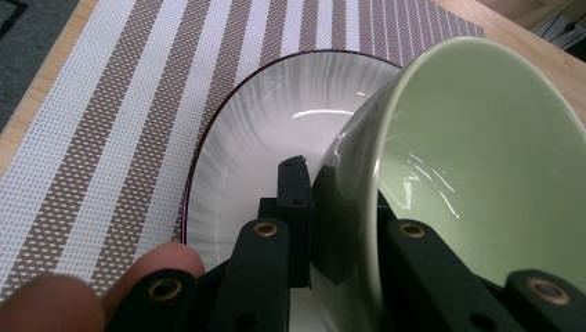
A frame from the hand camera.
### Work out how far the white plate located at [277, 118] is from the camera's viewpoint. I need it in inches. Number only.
6

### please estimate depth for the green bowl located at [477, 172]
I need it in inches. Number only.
7

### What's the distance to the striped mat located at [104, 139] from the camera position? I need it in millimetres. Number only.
121

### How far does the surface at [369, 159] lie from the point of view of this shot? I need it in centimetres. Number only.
7

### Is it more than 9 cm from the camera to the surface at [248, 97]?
yes

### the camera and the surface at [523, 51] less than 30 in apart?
yes

